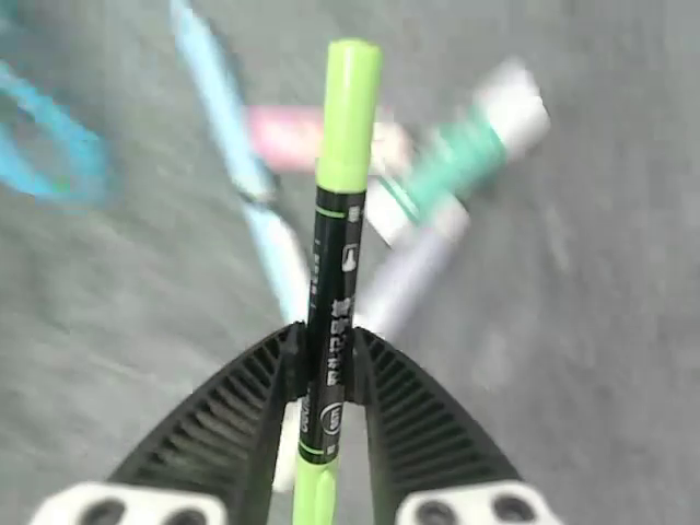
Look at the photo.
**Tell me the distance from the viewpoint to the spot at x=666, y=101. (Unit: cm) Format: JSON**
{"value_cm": 20.9}

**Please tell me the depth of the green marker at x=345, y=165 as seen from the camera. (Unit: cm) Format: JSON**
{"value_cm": 11.0}

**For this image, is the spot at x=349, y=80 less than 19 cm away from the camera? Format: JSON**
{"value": true}

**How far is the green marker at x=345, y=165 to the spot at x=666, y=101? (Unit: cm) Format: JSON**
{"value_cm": 17.3}

